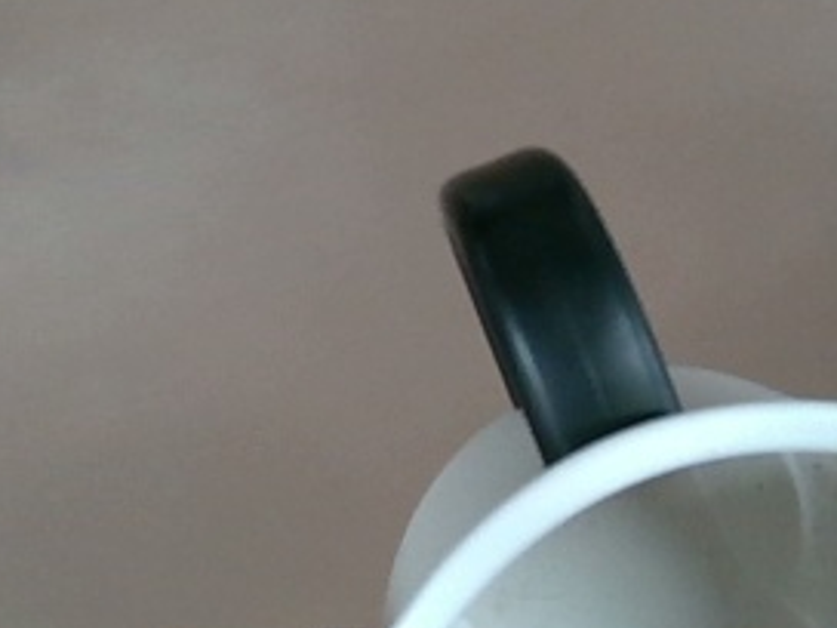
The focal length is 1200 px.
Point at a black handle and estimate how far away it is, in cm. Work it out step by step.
Location: (555, 297)
Edges: (483, 327), (623, 271)
Size in the image = sqrt((623 - 483)**2 + (327 - 271)**2) = 151 px
Actual size ~ 1.7 cm
Distance = focal length * actual size / size in the image = 1200 * 1.7 / 151 = 13.5 cm
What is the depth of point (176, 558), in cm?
51.8
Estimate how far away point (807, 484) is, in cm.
19.7
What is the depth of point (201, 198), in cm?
49.6
